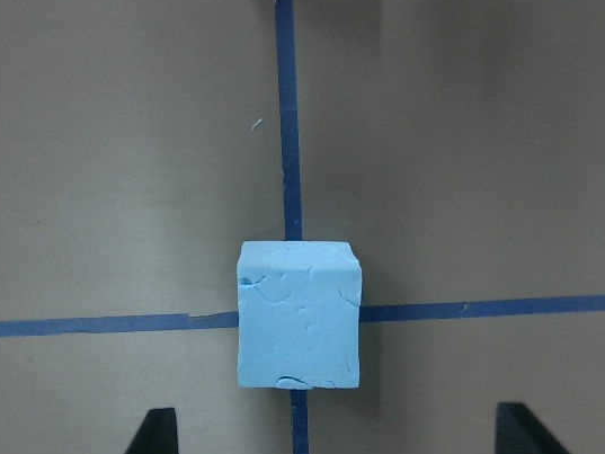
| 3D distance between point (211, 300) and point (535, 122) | 0.211 m |
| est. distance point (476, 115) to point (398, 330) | 0.132 m |
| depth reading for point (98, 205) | 0.296 m |
